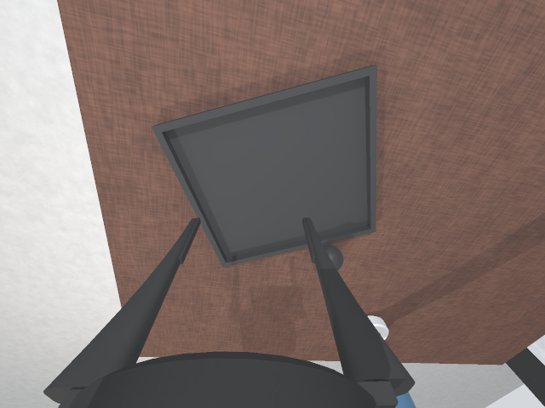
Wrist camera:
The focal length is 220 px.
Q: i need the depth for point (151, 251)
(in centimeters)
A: Approximately 32 centimeters.
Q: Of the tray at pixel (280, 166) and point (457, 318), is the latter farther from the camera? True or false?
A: True.
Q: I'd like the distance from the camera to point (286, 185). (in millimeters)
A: Approximately 280 millimeters.
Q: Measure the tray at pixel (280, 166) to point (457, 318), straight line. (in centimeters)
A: Approximately 54 centimeters.
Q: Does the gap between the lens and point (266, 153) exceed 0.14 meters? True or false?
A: True.
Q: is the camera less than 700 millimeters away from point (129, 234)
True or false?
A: True.
